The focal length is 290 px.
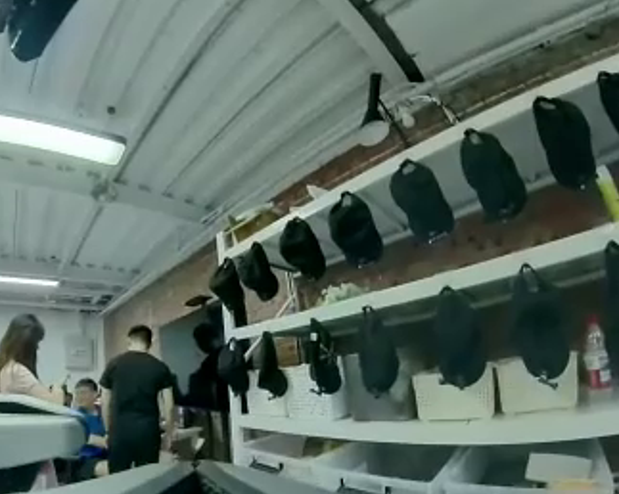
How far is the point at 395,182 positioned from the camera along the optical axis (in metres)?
0.944

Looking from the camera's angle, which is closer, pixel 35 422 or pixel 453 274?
pixel 35 422

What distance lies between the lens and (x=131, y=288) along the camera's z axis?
359.1cm

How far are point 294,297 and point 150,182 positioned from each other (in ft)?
5.345

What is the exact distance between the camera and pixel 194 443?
6.050 feet

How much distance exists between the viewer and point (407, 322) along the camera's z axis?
4.722 feet

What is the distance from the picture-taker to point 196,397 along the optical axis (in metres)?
1.743

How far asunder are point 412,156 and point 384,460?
123.3 cm

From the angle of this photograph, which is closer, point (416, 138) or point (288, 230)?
point (288, 230)

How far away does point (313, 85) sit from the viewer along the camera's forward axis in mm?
1880

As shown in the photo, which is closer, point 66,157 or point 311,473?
point 311,473

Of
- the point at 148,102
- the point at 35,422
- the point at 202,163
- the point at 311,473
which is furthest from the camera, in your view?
the point at 202,163

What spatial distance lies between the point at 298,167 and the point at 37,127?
1590 millimetres

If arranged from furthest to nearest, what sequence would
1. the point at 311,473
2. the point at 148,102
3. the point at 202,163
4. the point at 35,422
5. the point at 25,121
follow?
1. the point at 202,163
2. the point at 148,102
3. the point at 25,121
4. the point at 311,473
5. the point at 35,422

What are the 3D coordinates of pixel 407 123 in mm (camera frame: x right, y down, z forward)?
(418, -511, 1265)

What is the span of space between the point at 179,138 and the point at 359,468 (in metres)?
2.260

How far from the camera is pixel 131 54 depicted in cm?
129.3

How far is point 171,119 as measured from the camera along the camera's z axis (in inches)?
70.84

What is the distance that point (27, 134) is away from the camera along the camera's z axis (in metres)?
1.024

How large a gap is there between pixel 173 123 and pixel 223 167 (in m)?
0.623

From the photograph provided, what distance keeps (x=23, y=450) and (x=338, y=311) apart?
0.984 meters

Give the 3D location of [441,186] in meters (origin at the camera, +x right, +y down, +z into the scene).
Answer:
(0.504, -0.235, 1.166)

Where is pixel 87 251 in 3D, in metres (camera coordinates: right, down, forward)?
(-2.803, -0.077, 3.020)
